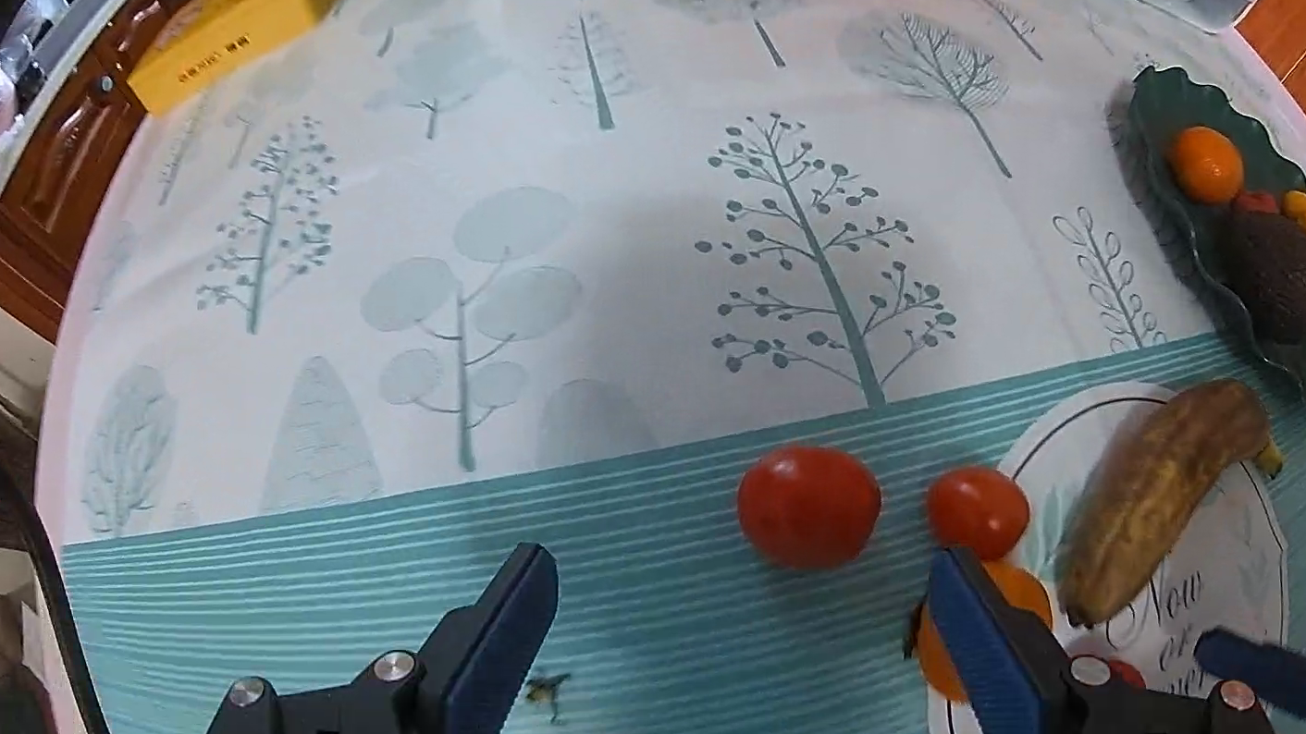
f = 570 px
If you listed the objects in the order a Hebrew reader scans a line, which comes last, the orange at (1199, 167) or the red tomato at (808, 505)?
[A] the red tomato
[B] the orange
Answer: [A] the red tomato
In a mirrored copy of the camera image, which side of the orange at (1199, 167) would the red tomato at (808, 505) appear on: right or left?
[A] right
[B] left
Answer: [A] right
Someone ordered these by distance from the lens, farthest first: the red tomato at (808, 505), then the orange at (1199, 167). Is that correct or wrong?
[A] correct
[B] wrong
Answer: [B] wrong
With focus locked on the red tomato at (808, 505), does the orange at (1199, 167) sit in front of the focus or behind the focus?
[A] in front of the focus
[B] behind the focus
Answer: [B] behind the focus
